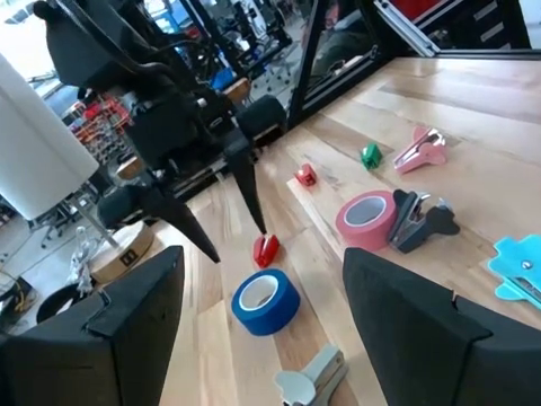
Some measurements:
Depth estimate for the pink staple remover, please. I need it in centimetres. Digits only. -> 38.0
Measure the sideways offset of the pink staple remover from the jaws. I need it in centimetres. -> right by 18.7
